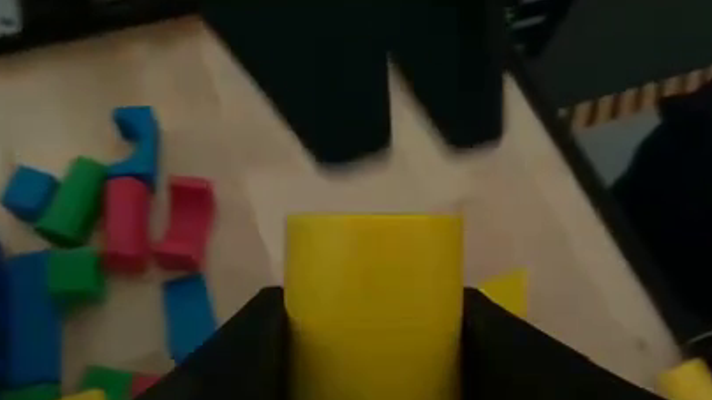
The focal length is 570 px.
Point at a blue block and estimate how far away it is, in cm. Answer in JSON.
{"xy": [30, 185], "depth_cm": 39.7}
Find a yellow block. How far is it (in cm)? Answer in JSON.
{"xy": [372, 265], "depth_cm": 8.4}
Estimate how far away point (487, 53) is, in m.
0.11
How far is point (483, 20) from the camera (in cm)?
11.3
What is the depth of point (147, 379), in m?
0.35
